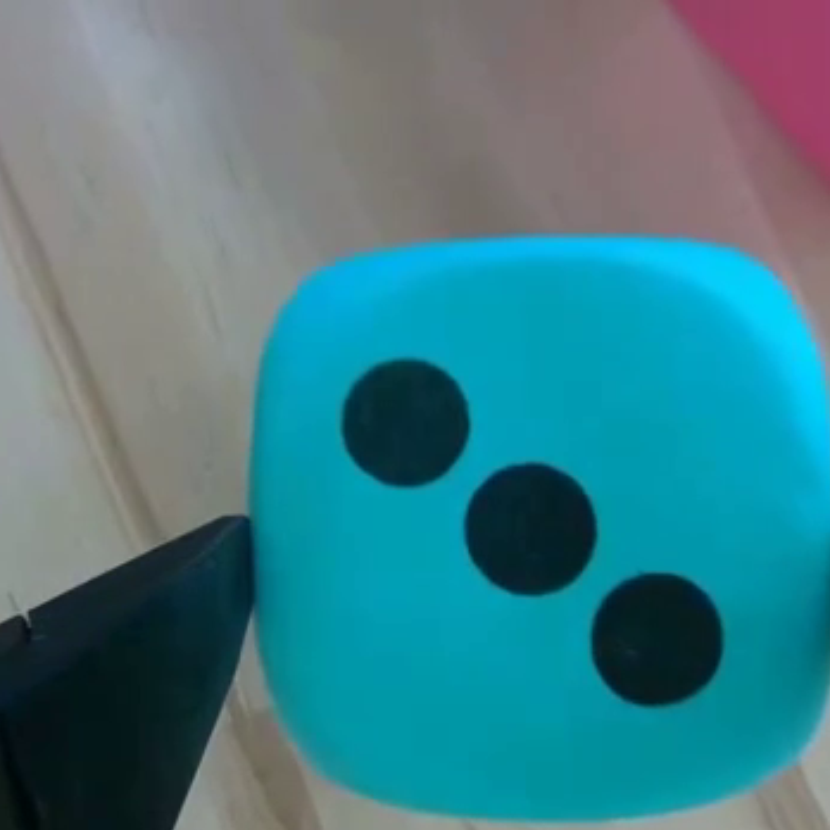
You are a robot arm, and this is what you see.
my fingertips and the teal die @ (x=543, y=524): how far apart? In m, please. Number only. Answer: 0.009
